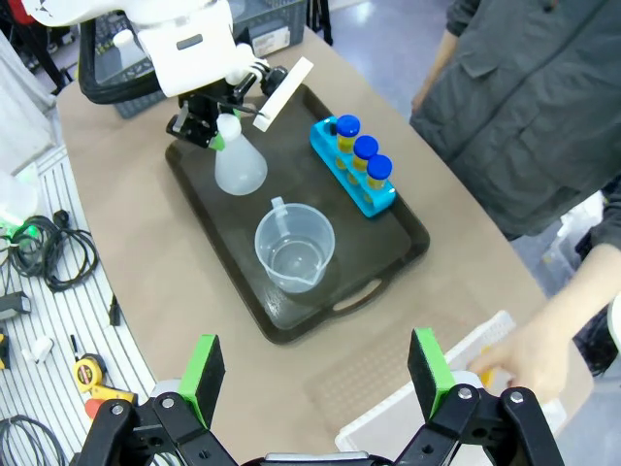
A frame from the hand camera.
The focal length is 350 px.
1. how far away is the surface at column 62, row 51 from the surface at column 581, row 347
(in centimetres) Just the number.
376.2
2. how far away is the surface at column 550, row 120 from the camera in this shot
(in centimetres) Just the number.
41.2
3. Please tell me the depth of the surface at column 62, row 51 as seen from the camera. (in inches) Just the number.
74.1
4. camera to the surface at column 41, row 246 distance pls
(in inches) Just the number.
25.4
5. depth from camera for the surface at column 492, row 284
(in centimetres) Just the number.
51.9
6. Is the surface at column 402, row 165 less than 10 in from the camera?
no
